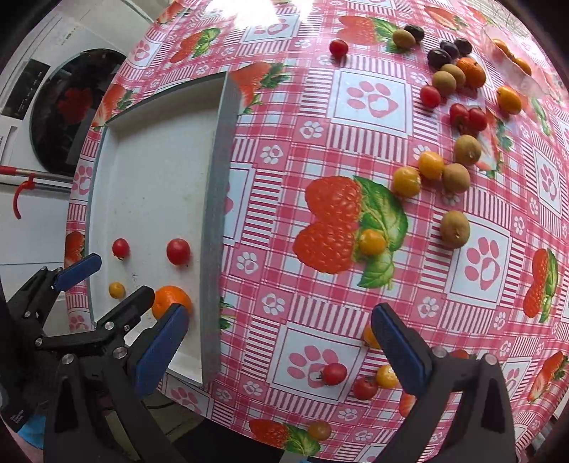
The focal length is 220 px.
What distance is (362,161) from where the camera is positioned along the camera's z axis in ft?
0.519

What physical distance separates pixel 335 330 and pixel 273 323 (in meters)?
0.052

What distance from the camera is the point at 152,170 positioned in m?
0.211

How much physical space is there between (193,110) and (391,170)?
21.1 centimetres

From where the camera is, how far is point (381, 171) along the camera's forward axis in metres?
0.154

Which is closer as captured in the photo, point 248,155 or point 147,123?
point 248,155

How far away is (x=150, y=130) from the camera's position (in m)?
0.215

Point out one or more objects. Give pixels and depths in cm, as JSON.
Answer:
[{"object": "small yellow tomato", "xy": [116, 290], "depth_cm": 20.8}]

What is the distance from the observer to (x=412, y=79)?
0.462 feet

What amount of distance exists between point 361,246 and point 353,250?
0.041 feet

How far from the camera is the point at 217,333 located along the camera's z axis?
0.597 feet

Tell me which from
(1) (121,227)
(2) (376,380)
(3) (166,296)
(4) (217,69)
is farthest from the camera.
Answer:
(1) (121,227)

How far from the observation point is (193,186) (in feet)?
0.638

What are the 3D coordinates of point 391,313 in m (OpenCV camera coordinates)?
(0.053, 0.034, 0.091)

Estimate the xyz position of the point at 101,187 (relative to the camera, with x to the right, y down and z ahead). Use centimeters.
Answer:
(-24.9, -7.7, 22.5)

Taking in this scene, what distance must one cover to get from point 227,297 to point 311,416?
14.7 centimetres

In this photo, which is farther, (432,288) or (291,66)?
(291,66)

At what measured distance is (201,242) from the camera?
15.3cm
